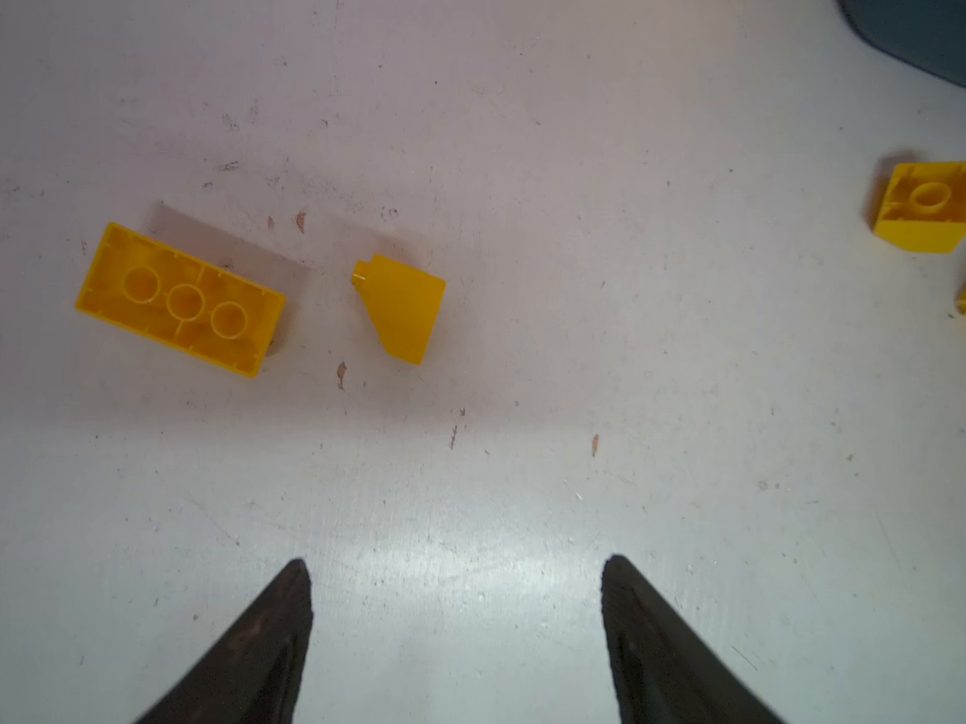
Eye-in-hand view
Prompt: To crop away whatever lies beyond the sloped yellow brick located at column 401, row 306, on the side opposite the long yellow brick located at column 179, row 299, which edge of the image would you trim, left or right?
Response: right

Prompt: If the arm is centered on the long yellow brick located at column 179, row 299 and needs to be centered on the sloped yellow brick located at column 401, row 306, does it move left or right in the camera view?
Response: right

